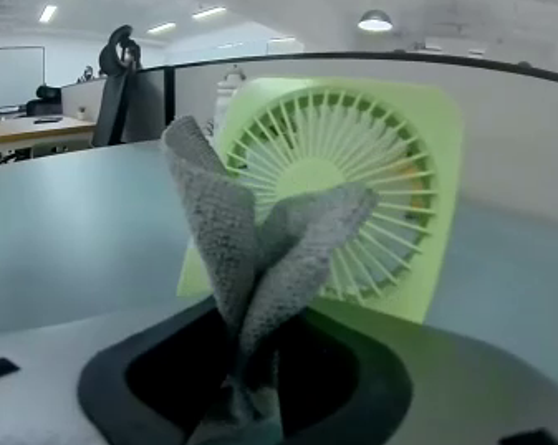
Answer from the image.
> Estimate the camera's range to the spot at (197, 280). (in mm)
I'd estimate 151 mm.
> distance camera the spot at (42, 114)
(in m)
Estimated at 1.497 m.
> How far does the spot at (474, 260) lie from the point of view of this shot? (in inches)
I'd say 9.4 in.
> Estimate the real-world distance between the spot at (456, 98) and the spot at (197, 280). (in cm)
Around 47.6 cm.
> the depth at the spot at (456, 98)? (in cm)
About 35.1 cm.
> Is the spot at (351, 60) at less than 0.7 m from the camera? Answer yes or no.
yes
